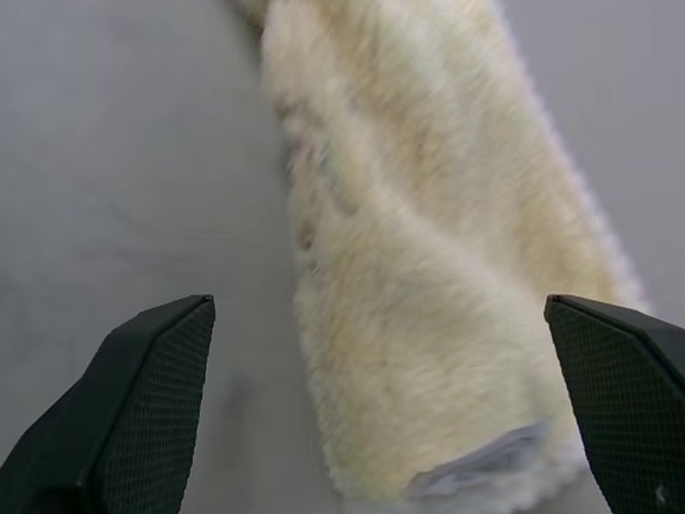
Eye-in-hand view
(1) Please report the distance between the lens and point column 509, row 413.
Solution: roughly 12 centimeters
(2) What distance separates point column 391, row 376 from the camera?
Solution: roughly 12 centimeters
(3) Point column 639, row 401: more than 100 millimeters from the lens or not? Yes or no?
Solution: no
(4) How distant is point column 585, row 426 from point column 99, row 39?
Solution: roughly 14 centimeters
